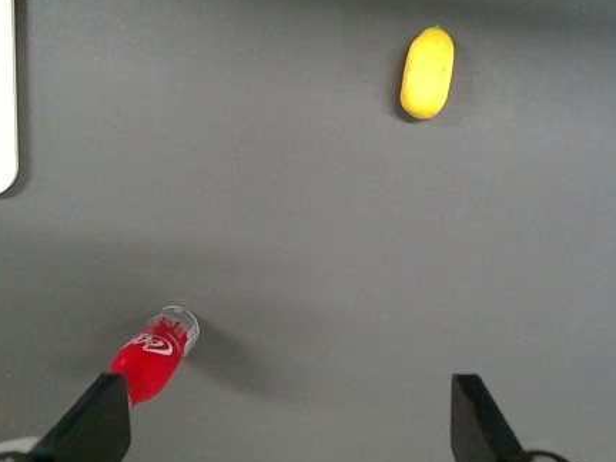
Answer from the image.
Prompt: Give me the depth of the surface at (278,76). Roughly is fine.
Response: approximately 55 centimetres

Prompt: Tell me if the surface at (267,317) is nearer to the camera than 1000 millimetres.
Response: yes

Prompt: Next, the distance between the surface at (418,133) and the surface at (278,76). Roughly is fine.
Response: approximately 15 centimetres

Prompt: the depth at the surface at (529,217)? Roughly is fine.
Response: approximately 58 centimetres

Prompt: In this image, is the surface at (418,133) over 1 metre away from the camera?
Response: no

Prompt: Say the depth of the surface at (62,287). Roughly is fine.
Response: approximately 60 centimetres

